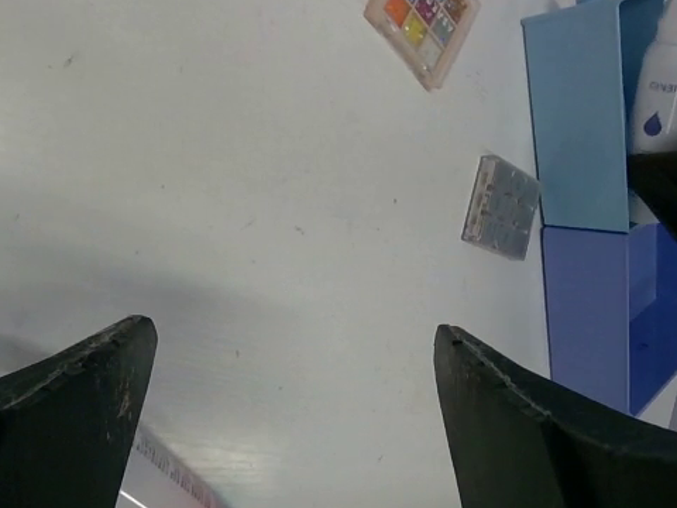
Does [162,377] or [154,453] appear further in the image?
[162,377]

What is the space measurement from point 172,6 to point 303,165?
0.105 meters

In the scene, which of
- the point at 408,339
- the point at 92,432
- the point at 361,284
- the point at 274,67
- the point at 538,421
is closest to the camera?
the point at 538,421

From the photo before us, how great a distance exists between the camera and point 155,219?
10.31 inches

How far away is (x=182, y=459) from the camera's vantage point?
0.936 ft

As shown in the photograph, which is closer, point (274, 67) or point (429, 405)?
point (274, 67)

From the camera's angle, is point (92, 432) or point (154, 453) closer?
point (92, 432)

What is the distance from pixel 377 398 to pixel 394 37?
0.233m

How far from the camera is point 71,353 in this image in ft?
0.364

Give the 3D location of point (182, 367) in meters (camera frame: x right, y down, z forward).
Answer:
(-0.080, 0.058, 0.279)

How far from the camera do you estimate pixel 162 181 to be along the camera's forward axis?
0.262 metres

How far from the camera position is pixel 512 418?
0.295 ft

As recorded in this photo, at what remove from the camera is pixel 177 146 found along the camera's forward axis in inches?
10.42

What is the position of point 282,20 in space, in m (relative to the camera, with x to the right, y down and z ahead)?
(-0.030, -0.123, 0.294)

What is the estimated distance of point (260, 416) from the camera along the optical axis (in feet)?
1.032

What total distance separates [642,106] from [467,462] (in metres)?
0.349

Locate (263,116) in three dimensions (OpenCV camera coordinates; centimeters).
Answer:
(-4.0, -7.2, 29.3)

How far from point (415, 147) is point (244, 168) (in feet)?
0.426

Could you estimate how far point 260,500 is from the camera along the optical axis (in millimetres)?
321

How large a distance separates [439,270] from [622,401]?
0.213m

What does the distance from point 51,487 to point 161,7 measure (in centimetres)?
22.5

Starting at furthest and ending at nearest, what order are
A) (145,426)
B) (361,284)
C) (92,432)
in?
(361,284), (145,426), (92,432)

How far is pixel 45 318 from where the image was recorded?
0.234 meters
